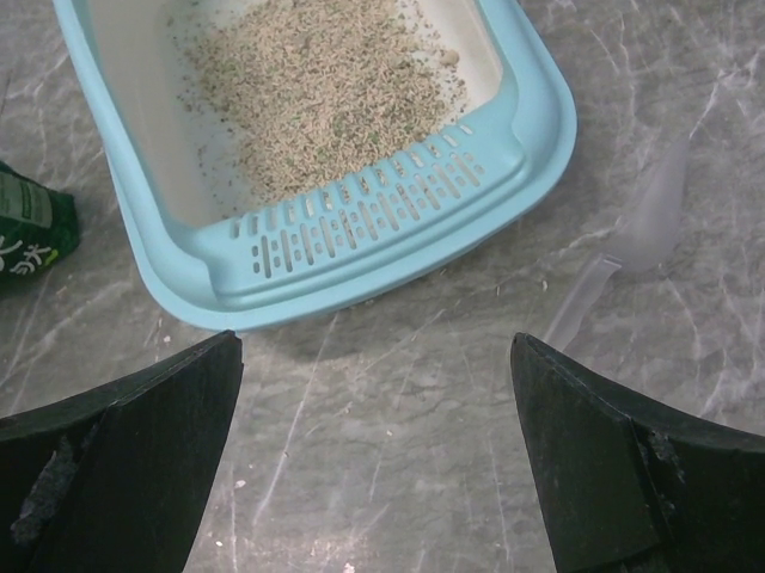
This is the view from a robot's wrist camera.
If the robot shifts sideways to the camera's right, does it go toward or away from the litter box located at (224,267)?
away from
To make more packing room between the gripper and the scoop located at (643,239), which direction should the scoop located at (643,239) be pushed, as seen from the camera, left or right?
right
